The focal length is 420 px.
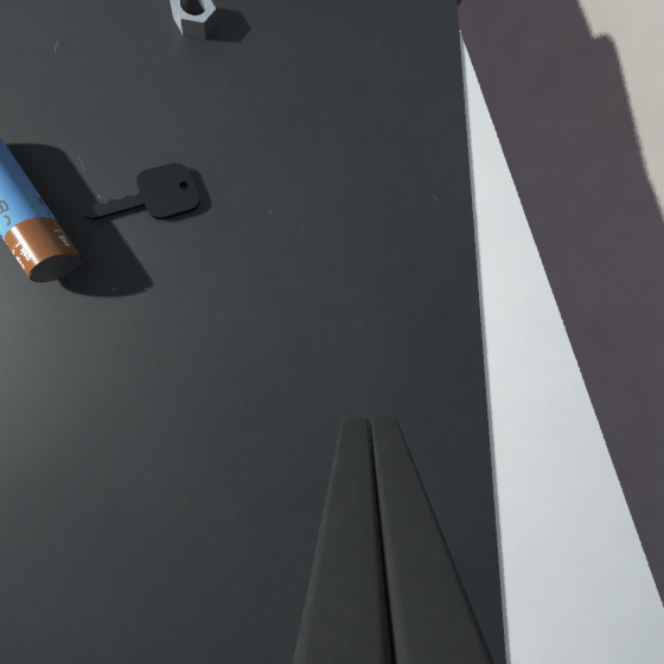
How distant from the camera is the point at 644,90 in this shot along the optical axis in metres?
0.454

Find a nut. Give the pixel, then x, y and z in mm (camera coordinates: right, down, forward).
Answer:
(195, 23), at (-69, -155, 212)

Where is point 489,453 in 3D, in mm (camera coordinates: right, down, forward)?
(79, 61, 213)

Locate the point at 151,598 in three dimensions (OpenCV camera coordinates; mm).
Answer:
(-74, 108, 172)

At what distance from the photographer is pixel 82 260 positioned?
0.190m

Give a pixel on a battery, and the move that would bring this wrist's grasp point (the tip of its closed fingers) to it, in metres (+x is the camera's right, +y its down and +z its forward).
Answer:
(32, 225), offset (-0.130, -0.068, 0.048)

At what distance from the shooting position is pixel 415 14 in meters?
0.254

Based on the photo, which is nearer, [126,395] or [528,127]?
[126,395]

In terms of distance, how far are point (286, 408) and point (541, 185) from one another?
588 millimetres

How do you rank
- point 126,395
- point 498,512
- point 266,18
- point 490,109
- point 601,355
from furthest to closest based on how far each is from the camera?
point 490,109
point 601,355
point 266,18
point 498,512
point 126,395

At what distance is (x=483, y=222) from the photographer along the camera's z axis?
0.239 m

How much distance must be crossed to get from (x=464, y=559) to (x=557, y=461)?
0.072 metres

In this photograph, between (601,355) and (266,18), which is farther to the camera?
(601,355)

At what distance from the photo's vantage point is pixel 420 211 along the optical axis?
0.754ft

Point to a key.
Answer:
(154, 195)

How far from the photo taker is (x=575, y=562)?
0.214 m

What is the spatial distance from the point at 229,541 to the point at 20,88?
229 mm

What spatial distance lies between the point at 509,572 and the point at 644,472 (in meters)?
0.496

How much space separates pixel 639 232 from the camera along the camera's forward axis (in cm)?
49.6

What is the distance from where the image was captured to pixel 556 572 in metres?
0.211
